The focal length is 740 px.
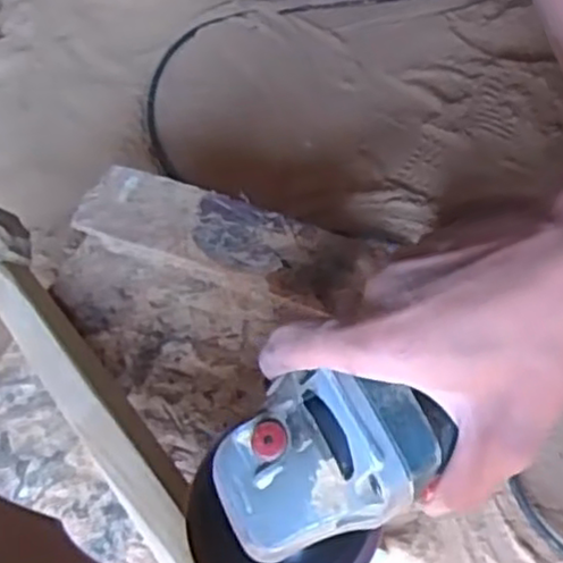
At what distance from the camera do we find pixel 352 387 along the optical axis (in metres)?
0.311

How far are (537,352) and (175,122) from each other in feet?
2.031

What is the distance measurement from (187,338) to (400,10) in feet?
1.828

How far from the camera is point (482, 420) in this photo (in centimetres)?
29.6

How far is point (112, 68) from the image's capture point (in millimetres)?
858

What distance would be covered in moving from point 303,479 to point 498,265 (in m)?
0.117

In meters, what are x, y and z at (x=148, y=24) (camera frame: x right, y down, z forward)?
(-0.160, -0.309, 0.884)

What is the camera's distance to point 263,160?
79.5 cm

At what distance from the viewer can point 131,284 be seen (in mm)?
547

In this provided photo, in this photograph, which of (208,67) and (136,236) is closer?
(136,236)

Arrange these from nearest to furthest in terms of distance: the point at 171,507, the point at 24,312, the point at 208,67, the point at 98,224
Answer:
1. the point at 171,507
2. the point at 24,312
3. the point at 98,224
4. the point at 208,67

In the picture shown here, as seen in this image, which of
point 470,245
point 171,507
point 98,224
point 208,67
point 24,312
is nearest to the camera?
point 470,245

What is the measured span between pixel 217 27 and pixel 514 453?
2.366ft

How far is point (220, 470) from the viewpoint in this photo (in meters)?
0.334

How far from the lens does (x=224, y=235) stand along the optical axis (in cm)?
54.2

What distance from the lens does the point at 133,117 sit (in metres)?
0.825

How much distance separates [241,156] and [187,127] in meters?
0.073

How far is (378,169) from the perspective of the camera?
76.3 cm

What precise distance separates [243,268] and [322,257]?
5.5 cm

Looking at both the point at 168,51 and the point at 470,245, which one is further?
the point at 168,51

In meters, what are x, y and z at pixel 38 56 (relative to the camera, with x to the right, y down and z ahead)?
(-0.279, -0.262, 0.874)

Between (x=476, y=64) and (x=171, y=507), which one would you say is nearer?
(x=171, y=507)

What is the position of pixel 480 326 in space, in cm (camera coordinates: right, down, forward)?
(7.7, 1.7, 28.7)
